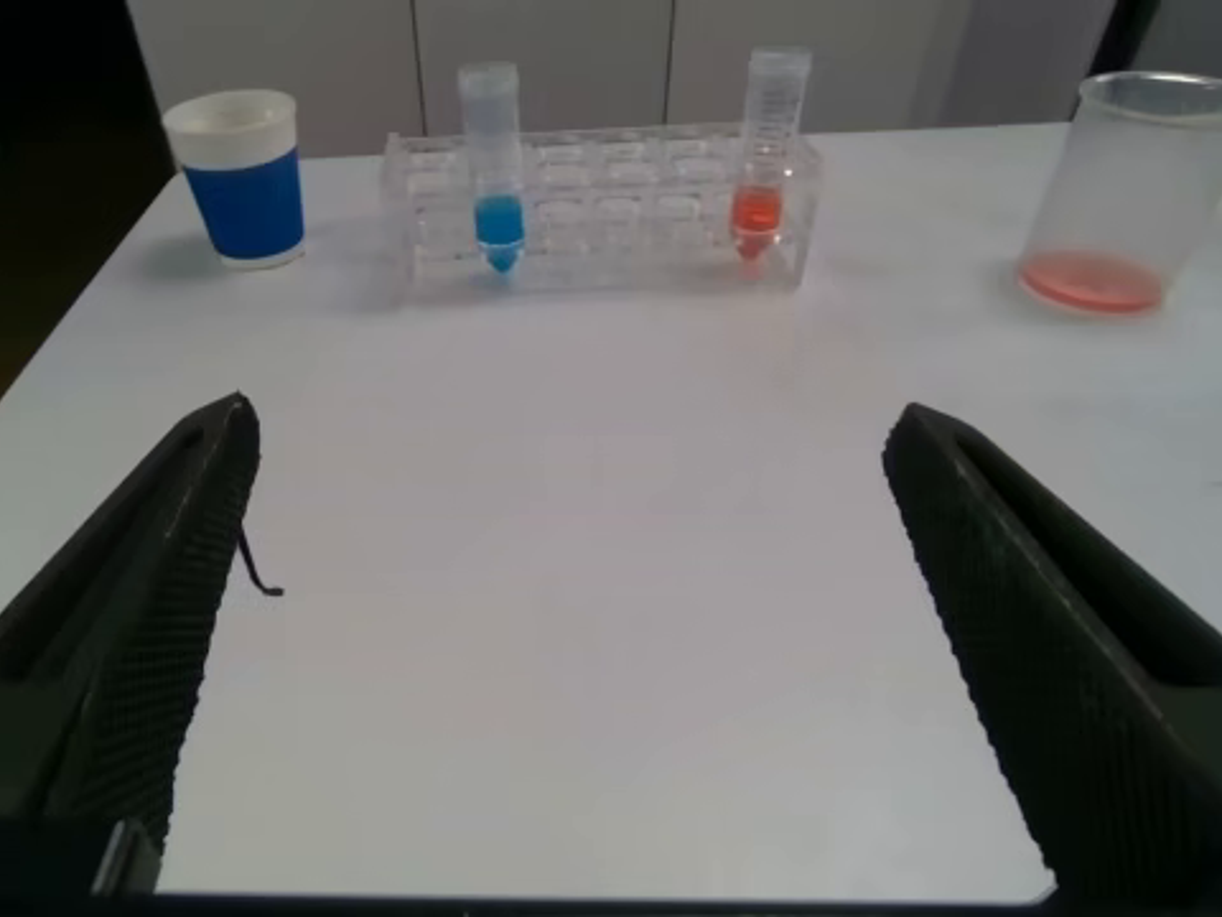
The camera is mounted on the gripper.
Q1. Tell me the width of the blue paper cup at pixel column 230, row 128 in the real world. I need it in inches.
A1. About 2.5 inches.

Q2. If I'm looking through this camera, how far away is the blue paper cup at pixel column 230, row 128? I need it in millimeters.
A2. About 456 millimeters.

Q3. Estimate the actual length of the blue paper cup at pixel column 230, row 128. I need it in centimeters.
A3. About 10.6 centimeters.

